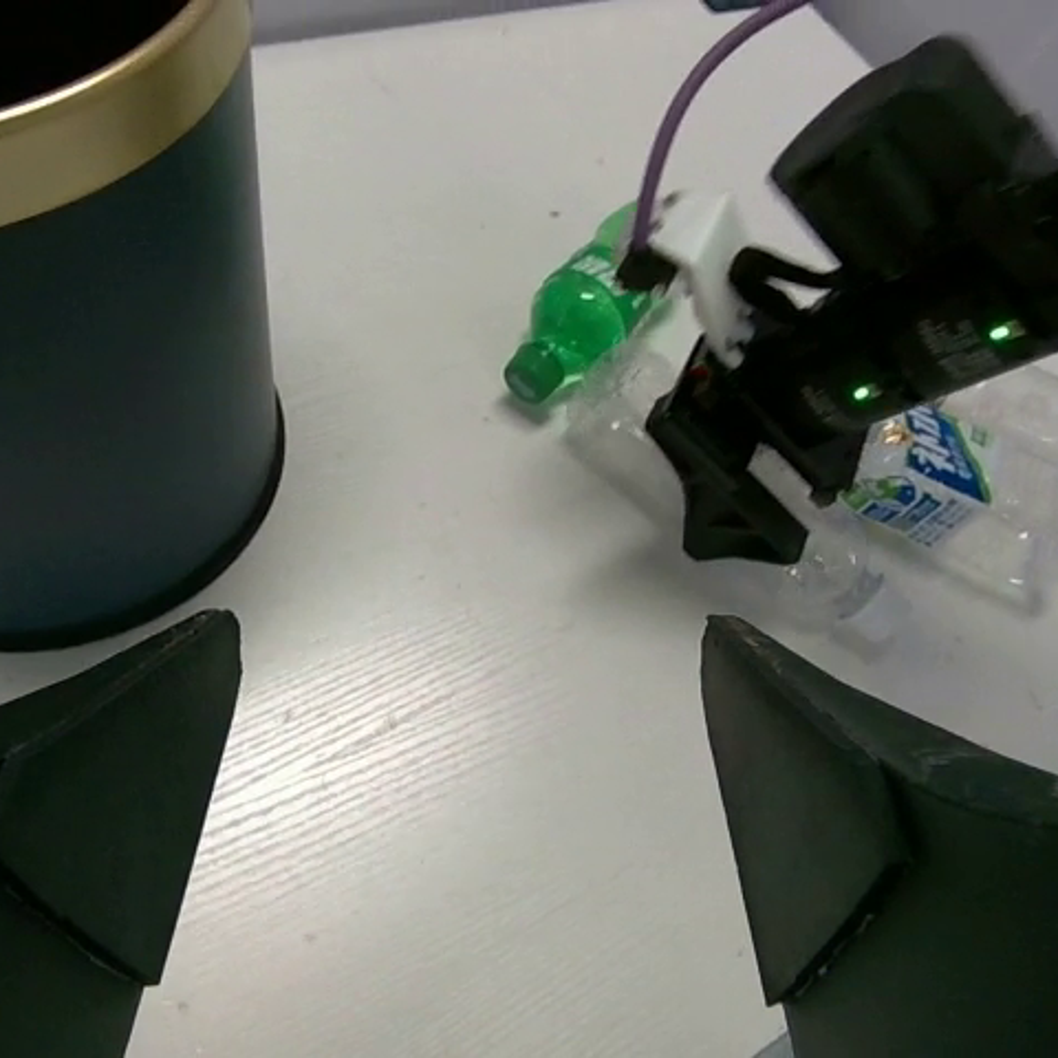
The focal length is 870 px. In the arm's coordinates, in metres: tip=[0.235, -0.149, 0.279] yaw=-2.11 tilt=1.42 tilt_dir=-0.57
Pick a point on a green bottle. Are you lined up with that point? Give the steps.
Green bottle: at (580, 333)
Spot straight below the gripper: (354, 883)
Error right in the picture ≈ 0.098 m
Error up in the picture ≈ 0.290 m
Picture right, in the arm's axes = (cos(yaw), sin(yaw)) = (cos(-2.11), sin(-2.11)) = (-0.513, -0.858)
Picture up, in the arm's axes = (-sin(yaw), cos(yaw)) = (0.858, -0.513)
Move = error right × picture right + error up × picture up = 0.098 × (-0.513, -0.858) + 0.290 × (0.858, -0.513) = (0.199, -0.233) m
New position = tip + move = (0.235, -0.149) + (0.199, -0.233) = (0.434, -0.382) m
Distance to move = √(0.199² + (-0.233)²) = 0.306 m
Lined up (within 0.02 m)? 0.306 ≥ 0.02, so no
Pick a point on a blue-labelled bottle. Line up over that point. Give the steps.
Blue-labelled bottle: at (924, 472)
Spot straight below the gripper: (354, 883)
Error right in the picture ≈ 0.287 m
Error up in the picture ≈ 0.211 m
Picture right, in the arm's axes = (cos(yaw), sin(yaw)) = (cos(-2.11), sin(-2.11)) = (-0.513, -0.858)
Picture up, in the arm's axes = (-sin(yaw), cos(yaw)) = (0.858, -0.513)
Move = error right × picture right + error up × picture up = 0.287 × (-0.513, -0.858) + 0.211 × (0.858, -0.513) = (0.034, -0.354) m
New position = tip + move = (0.235, -0.149) + (0.034, -0.354) = (0.269, -0.503) m
Distance to move = √(0.034² + (-0.354)²) = 0.356 m
Lined up before the move (within 0.02 m)? 0.356 ≥ 0.02, so no
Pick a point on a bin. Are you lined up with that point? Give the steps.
Bin: at (29, 422)
Spot straight below the gripper: (354, 883)
Error right in the picture ≈ -0.123 m
Error up in the picture ≈ 0.107 m
Picture right, in the arm's axes = (cos(yaw), sin(yaw)) = (cos(-2.11), sin(-2.11)) = (-0.513, -0.858)
Picture up, in the arm's axes = (-sin(yaw), cos(yaw)) = (0.858, -0.513)
Move = error right × picture right + error up × picture up = -0.123 × (-0.513, -0.858) + 0.107 × (0.858, -0.513) = (0.155, 0.051) m
New position = tip + move = (0.235, -0.149) + (0.155, 0.051) = (0.390, -0.098) m
Distance to move = √(0.155² + 0.051²) = 0.163 m
Lined up (within 0.02 m)? 0.163 ≥ 0.02, so no
